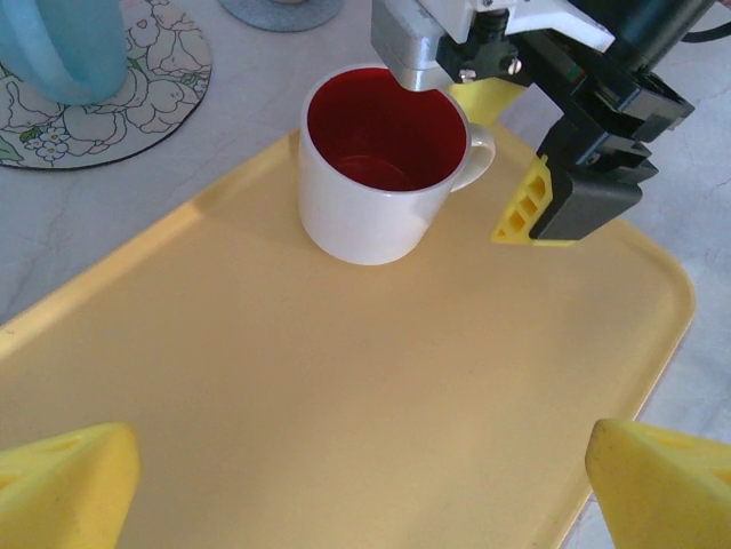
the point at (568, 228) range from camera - 20.7 cm
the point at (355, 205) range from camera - 21.8 cm
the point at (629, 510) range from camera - 8.0 cm
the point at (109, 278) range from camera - 24.7 cm
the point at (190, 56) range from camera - 32.6 cm
